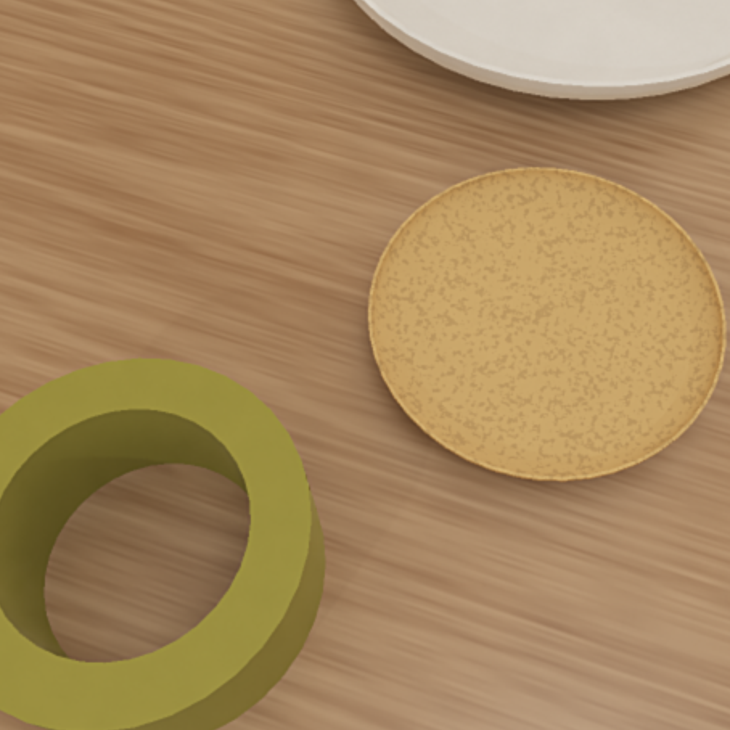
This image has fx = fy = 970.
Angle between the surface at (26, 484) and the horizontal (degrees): 90
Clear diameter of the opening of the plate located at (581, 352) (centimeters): 13.1
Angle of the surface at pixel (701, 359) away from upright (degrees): 58
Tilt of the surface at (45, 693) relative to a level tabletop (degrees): 0
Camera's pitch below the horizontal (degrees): 63
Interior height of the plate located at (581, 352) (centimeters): 1.0
